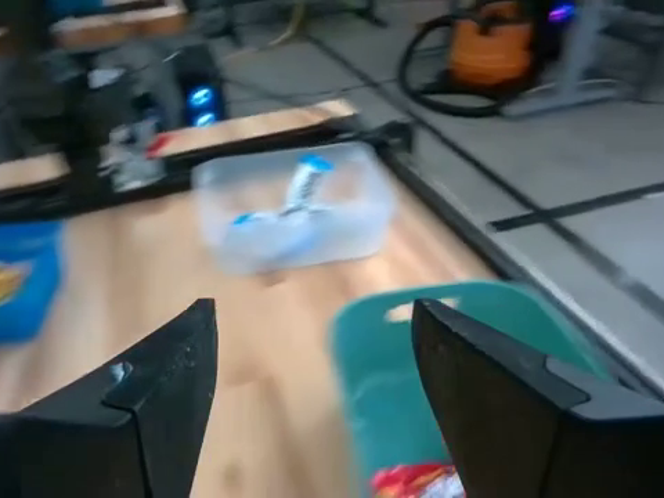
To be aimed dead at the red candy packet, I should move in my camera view down.
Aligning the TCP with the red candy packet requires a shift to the right.
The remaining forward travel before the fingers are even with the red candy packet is 0.108 m.
